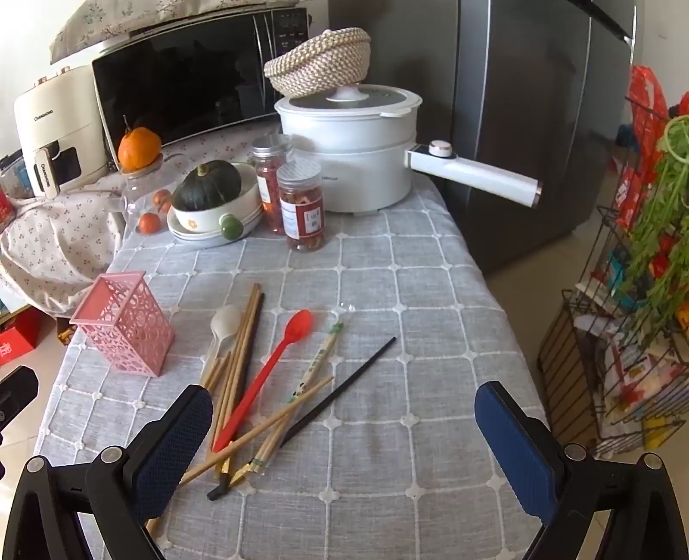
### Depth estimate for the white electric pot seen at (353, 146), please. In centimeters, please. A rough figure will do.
41

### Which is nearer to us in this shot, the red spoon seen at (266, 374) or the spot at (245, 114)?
red spoon seen at (266, 374)

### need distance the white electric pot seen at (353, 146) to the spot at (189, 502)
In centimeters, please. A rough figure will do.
46

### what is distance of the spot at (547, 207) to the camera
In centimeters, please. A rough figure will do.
79

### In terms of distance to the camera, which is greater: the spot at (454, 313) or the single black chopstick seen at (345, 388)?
spot at (454, 313)

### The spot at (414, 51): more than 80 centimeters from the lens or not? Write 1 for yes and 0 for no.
0

